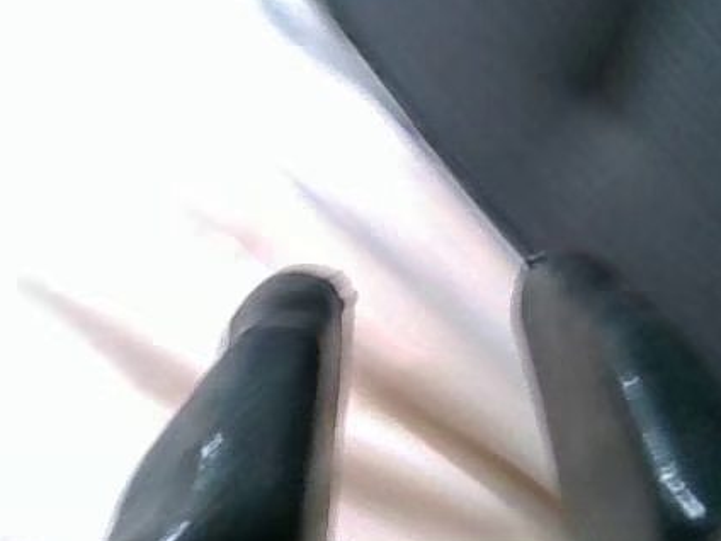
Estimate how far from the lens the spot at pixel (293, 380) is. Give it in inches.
2.7in
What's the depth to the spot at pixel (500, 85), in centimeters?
23.7cm
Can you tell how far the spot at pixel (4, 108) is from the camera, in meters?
0.238m
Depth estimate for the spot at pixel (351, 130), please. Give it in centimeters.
24.2cm
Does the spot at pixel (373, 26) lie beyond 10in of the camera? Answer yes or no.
Yes
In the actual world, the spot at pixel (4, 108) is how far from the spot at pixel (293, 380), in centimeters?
21.5cm
